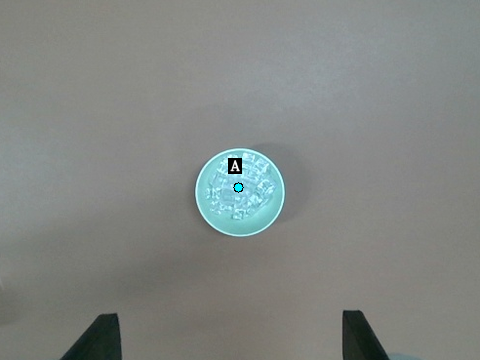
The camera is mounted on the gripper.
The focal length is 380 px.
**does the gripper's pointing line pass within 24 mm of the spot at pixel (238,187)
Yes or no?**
yes

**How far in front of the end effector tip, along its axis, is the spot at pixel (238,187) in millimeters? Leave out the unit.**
436

